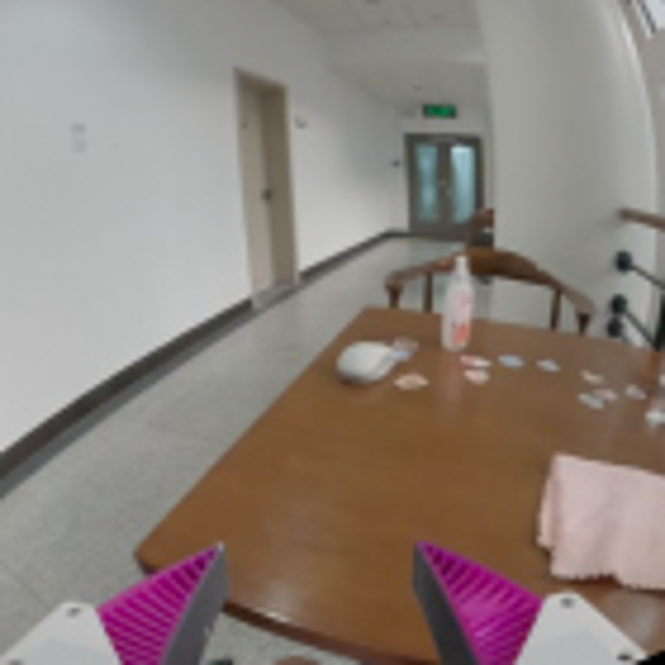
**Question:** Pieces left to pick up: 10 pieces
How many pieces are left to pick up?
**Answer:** There are 10 pieces left to pick up.

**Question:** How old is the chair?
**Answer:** I can't tell the chair's age from a photo.

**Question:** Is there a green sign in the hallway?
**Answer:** Yes, a green sign hangs near the ceiling at the far end.

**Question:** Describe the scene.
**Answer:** A brown wooden table stands in a white-walled hallway, with a pink cloth, a bottle, a rounded white object and several small flat pieces on it. A wooden chair is at the far side, and double doors close off the end of the hall. Two gripper fingers with magenta ribbed pads show at the bottom.

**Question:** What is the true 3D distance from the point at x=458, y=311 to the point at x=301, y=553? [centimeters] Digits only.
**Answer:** 46.0

